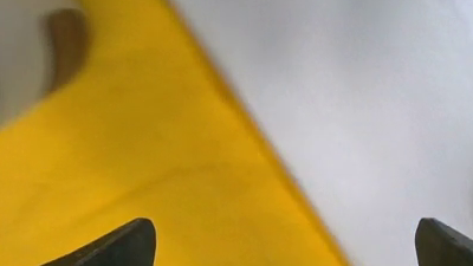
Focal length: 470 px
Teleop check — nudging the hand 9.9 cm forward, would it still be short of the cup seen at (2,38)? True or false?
False.
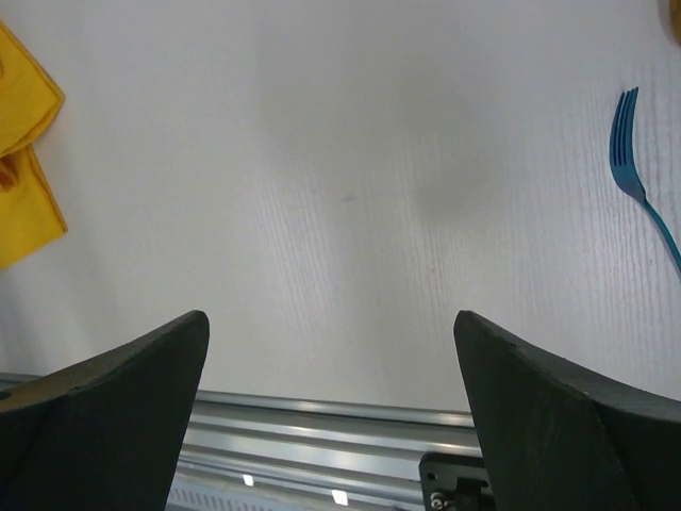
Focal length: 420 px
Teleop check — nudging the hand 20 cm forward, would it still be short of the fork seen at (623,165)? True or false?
False.
